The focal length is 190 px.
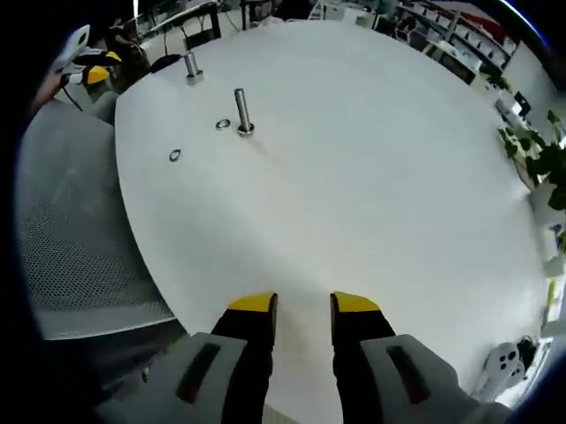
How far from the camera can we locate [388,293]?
0.140 m

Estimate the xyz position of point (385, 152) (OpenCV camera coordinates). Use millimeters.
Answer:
(108, -71, 199)

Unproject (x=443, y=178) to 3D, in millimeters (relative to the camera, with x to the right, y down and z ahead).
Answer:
(198, -43, 190)

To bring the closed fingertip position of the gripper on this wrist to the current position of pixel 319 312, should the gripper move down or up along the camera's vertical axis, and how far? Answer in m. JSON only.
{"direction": "down", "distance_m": 0.027}

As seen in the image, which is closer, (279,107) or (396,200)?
(396,200)

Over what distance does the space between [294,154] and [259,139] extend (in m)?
0.047

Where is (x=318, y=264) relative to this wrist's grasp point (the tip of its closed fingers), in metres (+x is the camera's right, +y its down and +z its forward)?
(0.008, -0.011, 0.022)

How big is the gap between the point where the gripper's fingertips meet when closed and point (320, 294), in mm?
20

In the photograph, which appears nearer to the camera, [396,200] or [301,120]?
[396,200]

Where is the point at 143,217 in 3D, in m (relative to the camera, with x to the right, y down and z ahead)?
(-0.171, 0.008, 0.160)

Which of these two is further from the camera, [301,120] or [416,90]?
[416,90]

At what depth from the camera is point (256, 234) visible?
158mm

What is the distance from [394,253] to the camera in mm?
154

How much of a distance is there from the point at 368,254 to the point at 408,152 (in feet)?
0.488

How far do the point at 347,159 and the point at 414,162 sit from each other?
9.5 centimetres

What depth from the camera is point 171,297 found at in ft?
0.431

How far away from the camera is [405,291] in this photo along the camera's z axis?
14.0cm

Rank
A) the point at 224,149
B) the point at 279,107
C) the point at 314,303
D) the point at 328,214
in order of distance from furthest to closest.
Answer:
the point at 279,107
the point at 224,149
the point at 328,214
the point at 314,303

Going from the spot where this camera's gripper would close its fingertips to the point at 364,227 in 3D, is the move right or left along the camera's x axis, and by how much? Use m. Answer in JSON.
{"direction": "right", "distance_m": 0.052}

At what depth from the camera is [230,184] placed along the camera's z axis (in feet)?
0.579

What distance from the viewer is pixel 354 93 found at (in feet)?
0.810

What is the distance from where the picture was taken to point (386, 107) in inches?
9.37

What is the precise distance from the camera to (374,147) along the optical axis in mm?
201

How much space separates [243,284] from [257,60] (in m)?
0.414

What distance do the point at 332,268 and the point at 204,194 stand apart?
0.140 metres

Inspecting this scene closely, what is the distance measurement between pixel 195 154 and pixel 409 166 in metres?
0.257

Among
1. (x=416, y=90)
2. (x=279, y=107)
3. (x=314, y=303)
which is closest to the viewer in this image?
(x=314, y=303)
